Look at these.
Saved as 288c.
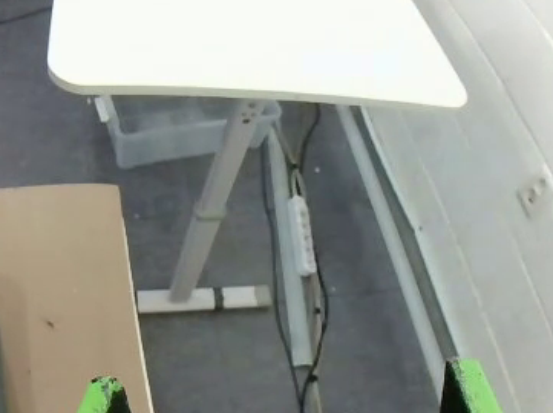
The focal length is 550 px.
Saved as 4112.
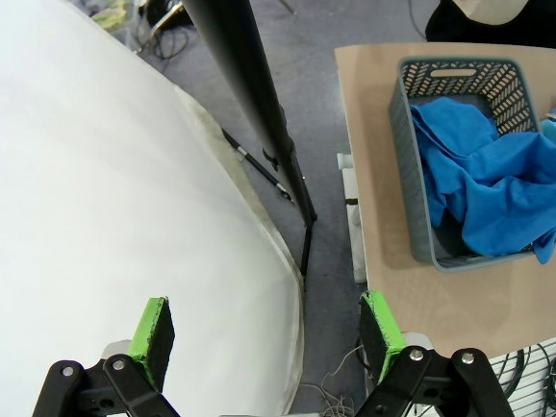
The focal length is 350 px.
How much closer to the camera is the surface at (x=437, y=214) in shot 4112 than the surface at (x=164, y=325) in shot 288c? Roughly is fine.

0.9 meters.

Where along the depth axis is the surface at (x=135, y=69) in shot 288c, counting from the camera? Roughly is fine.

~0.6 meters.

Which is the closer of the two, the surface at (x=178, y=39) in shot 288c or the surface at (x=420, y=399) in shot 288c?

The surface at (x=178, y=39) in shot 288c.

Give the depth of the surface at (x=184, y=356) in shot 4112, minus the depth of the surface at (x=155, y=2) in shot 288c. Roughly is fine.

-0.3 meters.

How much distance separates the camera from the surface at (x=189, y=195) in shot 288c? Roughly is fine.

~1.7 meters.

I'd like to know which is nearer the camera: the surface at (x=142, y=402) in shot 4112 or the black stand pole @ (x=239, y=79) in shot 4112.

The surface at (x=142, y=402) in shot 4112.

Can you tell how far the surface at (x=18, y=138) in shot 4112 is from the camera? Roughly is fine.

~0.3 meters.

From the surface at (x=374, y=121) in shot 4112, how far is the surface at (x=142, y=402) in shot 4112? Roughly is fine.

~0.6 meters.

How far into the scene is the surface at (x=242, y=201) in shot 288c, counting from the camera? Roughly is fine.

~1.7 meters.

